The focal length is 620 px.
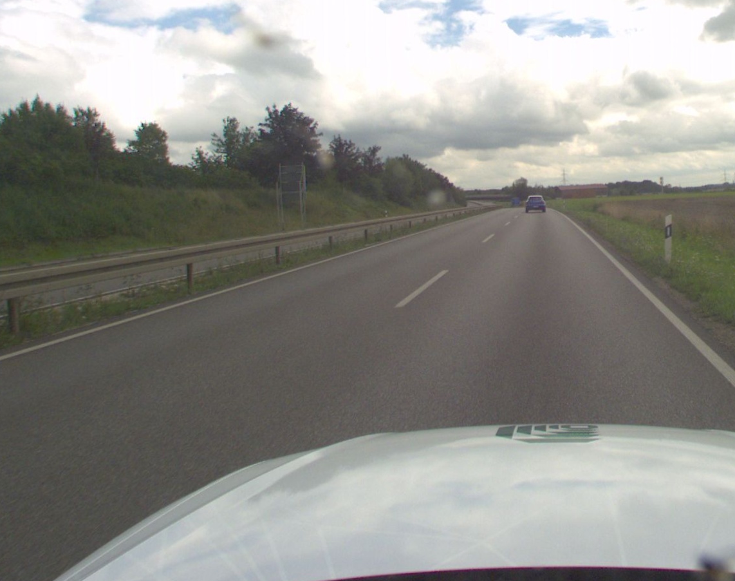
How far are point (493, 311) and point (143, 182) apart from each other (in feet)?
161

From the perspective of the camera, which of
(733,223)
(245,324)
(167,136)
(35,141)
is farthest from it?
(167,136)

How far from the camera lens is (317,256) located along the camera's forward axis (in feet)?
59.3

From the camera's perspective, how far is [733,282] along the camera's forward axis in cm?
844

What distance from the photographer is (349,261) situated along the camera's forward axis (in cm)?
1606

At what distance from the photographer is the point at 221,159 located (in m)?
68.1

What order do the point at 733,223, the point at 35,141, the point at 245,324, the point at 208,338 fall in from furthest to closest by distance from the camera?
1. the point at 35,141
2. the point at 733,223
3. the point at 245,324
4. the point at 208,338

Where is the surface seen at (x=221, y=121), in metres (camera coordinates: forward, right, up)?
(69.96, -14.54, 17.61)

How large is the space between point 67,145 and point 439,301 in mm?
48054

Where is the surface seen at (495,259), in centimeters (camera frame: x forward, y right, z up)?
(1428, 296, 64)

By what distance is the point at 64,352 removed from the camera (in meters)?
7.84

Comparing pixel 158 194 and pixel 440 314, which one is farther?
pixel 158 194

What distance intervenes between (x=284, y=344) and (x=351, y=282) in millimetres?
4908

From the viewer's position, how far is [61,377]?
6.79 metres

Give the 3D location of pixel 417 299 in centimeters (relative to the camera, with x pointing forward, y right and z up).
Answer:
(951, 80, -13)

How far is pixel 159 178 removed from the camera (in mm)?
55170

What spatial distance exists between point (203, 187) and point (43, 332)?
171 feet

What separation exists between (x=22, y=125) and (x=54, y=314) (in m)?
45.2

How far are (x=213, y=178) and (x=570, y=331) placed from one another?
192 feet

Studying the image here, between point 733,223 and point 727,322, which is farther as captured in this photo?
point 733,223

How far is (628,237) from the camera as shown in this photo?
17784mm

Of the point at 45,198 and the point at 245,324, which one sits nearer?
the point at 245,324

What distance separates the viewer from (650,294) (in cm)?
851
